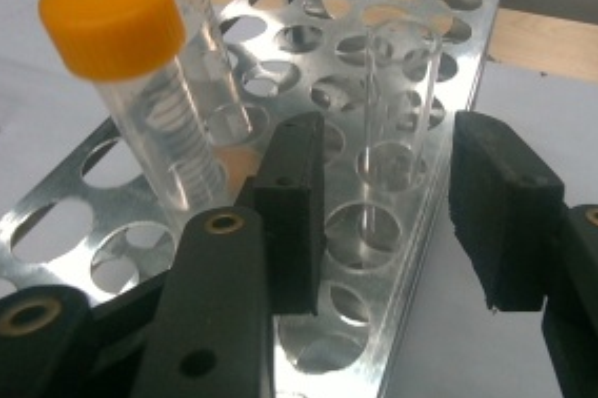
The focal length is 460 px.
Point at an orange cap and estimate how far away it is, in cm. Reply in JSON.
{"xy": [108, 13], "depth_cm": 7.2}
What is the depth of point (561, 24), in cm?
34.2
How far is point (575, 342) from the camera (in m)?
0.072
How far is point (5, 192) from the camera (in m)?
0.212
